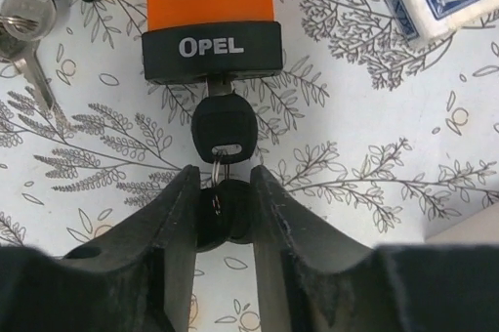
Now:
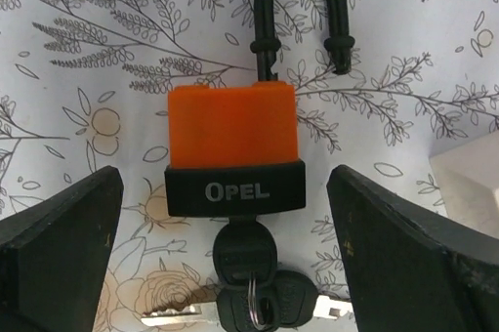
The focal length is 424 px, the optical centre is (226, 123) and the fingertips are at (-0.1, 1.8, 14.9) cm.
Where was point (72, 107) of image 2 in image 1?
[75, 227]
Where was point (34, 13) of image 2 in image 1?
[34, 146]
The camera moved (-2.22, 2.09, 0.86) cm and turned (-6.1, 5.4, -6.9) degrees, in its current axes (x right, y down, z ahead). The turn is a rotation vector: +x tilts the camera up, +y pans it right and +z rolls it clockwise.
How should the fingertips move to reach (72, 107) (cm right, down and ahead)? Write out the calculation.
Same point in image 1: (75, 227)
Lens distortion: small
Without the rotation = (75, 227) rotated by (6.1, -5.4, 6.9) degrees = (22, 162)
Parallax in y = 162 - 107 = 55 px
Pixels from centre = 162 - 123 = 39 px
Depth = (focal length * move down - pixels from centre * move ahead) / parallax = (424 * 2.09 - 39 * 0.86) / 55 = (886.16 - 33.54) / 55 = 852.62 / 55 = 15.5 cm
Right of the camera = (x - centre x) * depth / focal length = (72 - 226) * 15.5 / 424 = -5.6 cm
Down from the camera = (y - centre y) * depth / focal length = (107 - 123) * 15.5 / 424 = -0.6 cm
Offset = (right, down, depth) - fingertips = (-5.6, -0.6, 15.5) - (-0.1, 1.8, 14.9) = (-5.5, -2.4, 0.6) cm
Would closing now pinch that exact spot? no
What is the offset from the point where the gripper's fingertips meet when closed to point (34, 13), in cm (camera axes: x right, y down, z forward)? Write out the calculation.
Same point in image 1: (34, 146)
Lens distortion: small
Without the rotation = (34, 146) rotated by (6.1, -5.4, 6.9) degrees = (-16, 74)
Parallax in y = 74 - 13 = 61 px
Pixels from centre = 74 - 123 = -49 px
Depth = (focal length * move down - pixels from centre * move ahead) / parallax = (424 * 2.09 - (-49) * 0.86) / 61 = (886.16 - (-42.14)) / 61 = 928.3 / 61 = 15.2 cm
Right of the camera = (x - centre x) * depth / focal length = (34 - 226) * 15.2 / 424 = -6.9 cm
Down from the camera = (y - centre y) * depth / focal length = (13 - 123) * 15.2 / 424 = -3.9 cm
Offset = (right, down, depth) - fingertips = (-6.9, -3.9, 15.2) - (-0.1, 1.8, 14.9) = (-6.8, -5.7, 0.3) cm
Would closing now pinch that exact spot? no
